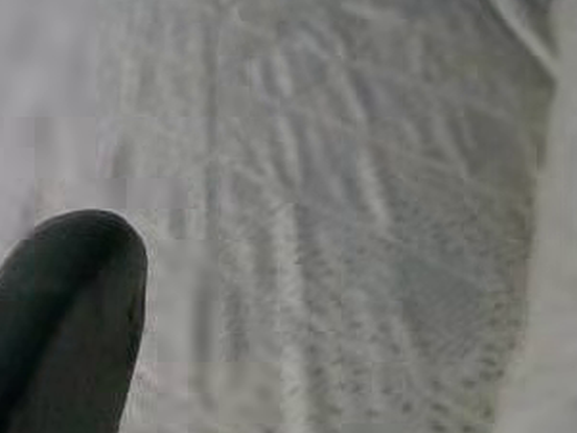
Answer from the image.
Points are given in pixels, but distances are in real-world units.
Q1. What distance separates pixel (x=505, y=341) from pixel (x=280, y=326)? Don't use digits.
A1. One hundred forty-six millimetres

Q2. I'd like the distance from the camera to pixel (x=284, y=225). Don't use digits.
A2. Five hundred eighty-eight millimetres

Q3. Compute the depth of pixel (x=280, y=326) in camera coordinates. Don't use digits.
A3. Five hundred seventeen millimetres

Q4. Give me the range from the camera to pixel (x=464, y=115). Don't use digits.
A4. Six hundred seventy millimetres

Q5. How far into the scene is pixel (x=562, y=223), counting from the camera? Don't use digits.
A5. Four hundred twenty-four millimetres

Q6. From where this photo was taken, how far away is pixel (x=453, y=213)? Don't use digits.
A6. Five hundred eighty millimetres

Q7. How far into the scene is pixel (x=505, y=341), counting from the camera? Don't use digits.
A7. Four hundred ninety millimetres

